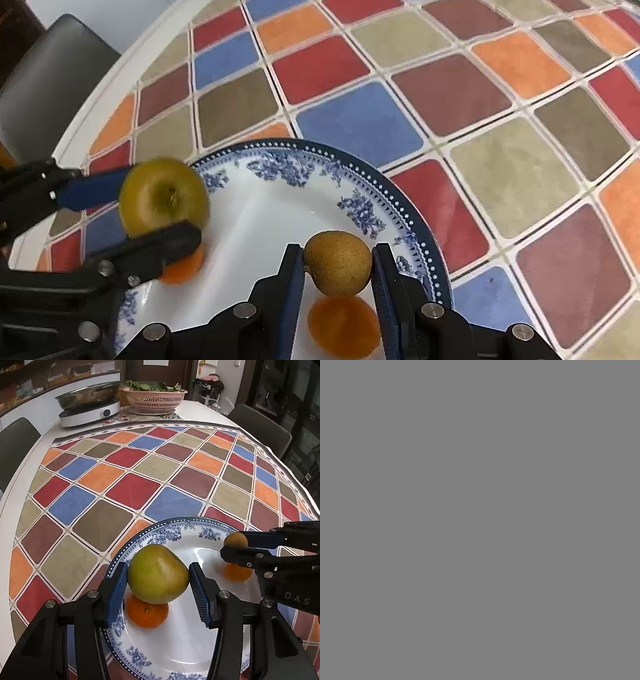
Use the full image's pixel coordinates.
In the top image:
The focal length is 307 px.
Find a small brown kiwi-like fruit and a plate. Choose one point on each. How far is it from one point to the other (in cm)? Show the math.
Small brown kiwi-like fruit: pixel (337, 262), depth ≈ 10.5 cm
Plate: pixel (262, 197), depth ≈ 18.3 cm
Offset across the image ≈ 4.9 cm
Depth offset = 18.3 - 10.5 = 7.8 cm
Distance = sqrt(offset across the image^2 + depth offset^2) = sqrt(4.9^2 + 7.8^2) = 9.2 cm
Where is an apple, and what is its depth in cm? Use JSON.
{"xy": [164, 199], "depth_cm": 12.5}
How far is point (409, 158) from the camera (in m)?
0.183
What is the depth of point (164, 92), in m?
0.275
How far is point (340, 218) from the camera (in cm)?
16.6
